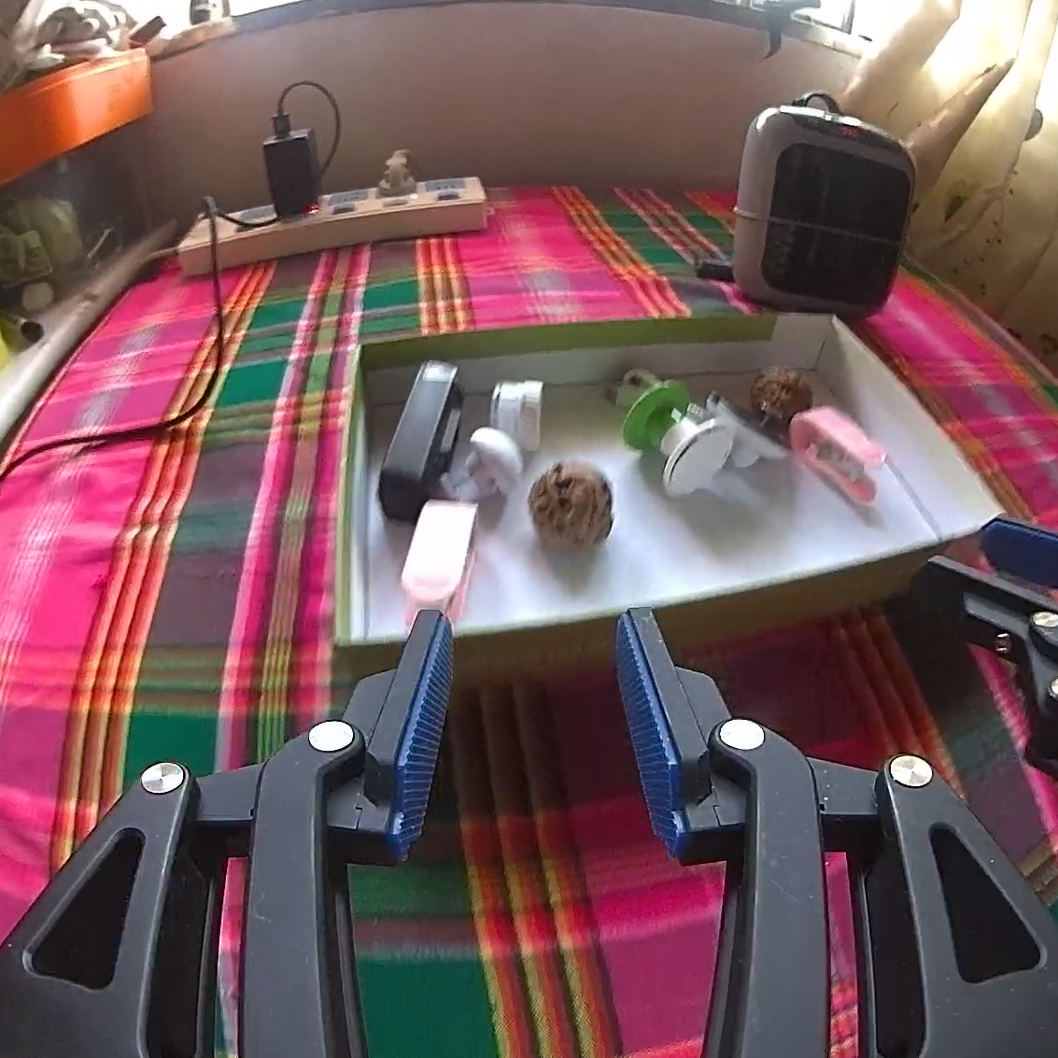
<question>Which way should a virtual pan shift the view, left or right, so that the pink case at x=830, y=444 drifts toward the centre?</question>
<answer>Right.</answer>
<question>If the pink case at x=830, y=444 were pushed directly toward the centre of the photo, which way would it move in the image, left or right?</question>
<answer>Left.</answer>
